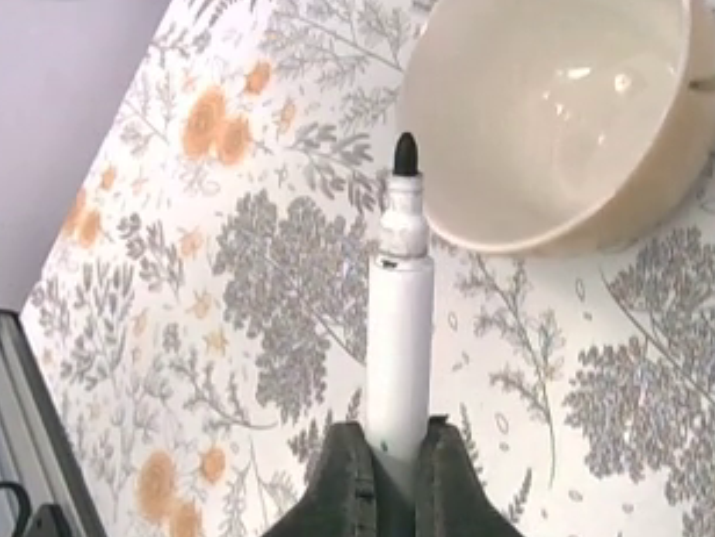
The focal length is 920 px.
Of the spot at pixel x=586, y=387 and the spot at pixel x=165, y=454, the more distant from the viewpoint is the spot at pixel x=165, y=454.
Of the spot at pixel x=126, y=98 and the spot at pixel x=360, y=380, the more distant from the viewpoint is the spot at pixel x=126, y=98.
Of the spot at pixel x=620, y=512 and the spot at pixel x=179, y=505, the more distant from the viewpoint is the spot at pixel x=179, y=505.
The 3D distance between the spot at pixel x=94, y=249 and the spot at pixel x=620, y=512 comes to 45.1 centimeters.
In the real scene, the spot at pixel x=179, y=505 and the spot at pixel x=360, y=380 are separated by 15.2 centimeters, point to point.
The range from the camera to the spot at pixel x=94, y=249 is 64.7 centimeters.
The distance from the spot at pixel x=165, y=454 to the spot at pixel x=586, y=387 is 28.0 centimeters.
